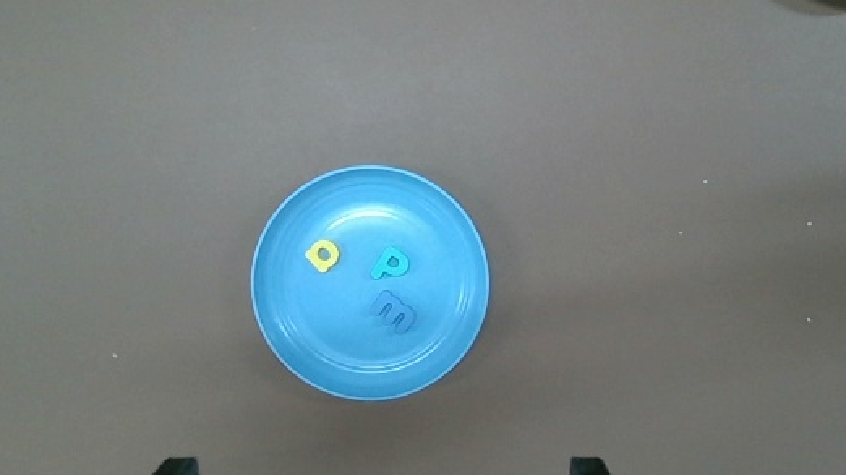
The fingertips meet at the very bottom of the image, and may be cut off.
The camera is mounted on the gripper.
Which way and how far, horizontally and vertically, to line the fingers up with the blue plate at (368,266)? 4.0 cm to the left, 0.1 cm up.
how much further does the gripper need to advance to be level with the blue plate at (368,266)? 37.8 cm.
